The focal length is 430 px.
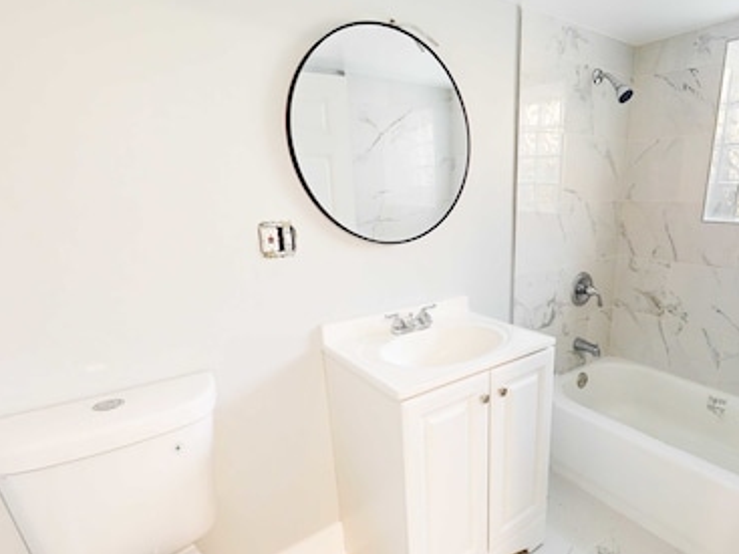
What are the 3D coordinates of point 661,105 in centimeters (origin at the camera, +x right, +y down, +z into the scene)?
(146, -86, 192)

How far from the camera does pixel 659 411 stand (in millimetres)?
2003

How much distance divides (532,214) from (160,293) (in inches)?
56.7

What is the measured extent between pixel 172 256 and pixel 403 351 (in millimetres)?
735

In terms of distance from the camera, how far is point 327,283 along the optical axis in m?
1.48

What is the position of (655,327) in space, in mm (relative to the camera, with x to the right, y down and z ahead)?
(1571, 275, 2049)

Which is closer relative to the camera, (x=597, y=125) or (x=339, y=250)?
(x=339, y=250)

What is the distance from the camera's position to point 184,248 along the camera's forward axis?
1295 millimetres

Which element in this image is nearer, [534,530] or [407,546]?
[407,546]

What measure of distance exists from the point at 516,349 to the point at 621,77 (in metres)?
1.63

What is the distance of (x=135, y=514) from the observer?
1142 mm

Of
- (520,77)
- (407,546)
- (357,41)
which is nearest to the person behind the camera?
(407,546)

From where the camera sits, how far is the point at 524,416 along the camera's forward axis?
1327mm

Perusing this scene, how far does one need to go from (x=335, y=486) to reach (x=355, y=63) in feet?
4.73

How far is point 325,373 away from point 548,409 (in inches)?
30.9

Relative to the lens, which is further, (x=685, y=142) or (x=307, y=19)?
(x=685, y=142)

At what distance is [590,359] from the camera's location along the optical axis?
86.1 inches

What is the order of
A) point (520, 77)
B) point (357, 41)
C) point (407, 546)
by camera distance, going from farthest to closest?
point (520, 77) → point (357, 41) → point (407, 546)

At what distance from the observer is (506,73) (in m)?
1.69

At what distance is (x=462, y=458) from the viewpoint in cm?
122

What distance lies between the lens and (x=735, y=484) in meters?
1.16

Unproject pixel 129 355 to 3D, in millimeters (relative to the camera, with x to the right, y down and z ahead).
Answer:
(-585, 212, 1271)

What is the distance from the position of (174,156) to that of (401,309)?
0.82 metres
